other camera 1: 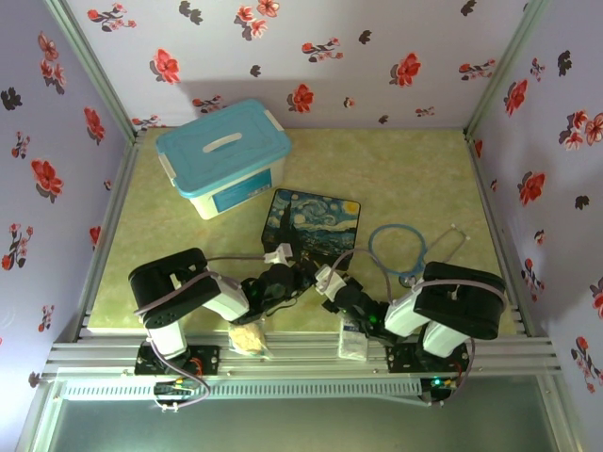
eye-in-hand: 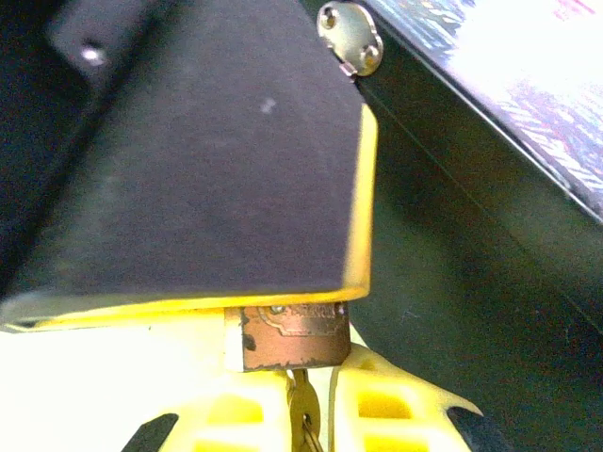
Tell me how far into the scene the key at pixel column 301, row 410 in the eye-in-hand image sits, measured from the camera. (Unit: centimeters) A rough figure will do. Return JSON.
{"result_cm": 6}
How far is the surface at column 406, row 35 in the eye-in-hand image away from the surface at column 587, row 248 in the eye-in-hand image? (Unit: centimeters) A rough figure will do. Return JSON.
{"result_cm": 6}
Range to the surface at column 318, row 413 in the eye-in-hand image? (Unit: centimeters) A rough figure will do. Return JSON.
{"result_cm": 6}
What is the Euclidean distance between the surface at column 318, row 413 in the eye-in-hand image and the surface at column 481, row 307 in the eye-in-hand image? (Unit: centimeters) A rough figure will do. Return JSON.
{"result_cm": 6}
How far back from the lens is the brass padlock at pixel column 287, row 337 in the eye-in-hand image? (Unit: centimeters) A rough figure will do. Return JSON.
{"result_cm": 7}
